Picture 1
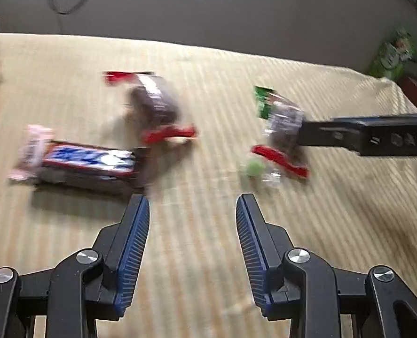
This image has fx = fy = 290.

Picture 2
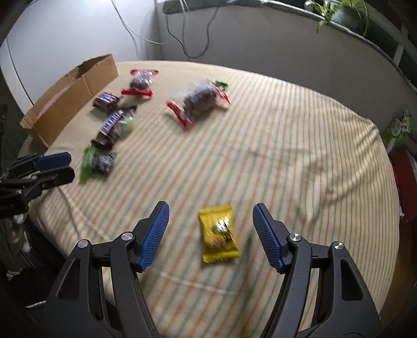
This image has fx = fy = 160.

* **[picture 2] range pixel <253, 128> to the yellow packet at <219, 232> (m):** 0.135
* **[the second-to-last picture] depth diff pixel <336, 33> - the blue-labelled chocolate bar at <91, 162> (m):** 0.561
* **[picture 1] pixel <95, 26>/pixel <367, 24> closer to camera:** pixel <95, 26>
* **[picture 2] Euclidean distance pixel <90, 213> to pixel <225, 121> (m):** 0.197
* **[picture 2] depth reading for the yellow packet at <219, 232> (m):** 0.118
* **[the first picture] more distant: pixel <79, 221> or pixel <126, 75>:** pixel <126, 75>
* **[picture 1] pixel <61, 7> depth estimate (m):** 0.496
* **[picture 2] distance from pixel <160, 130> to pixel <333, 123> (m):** 0.272
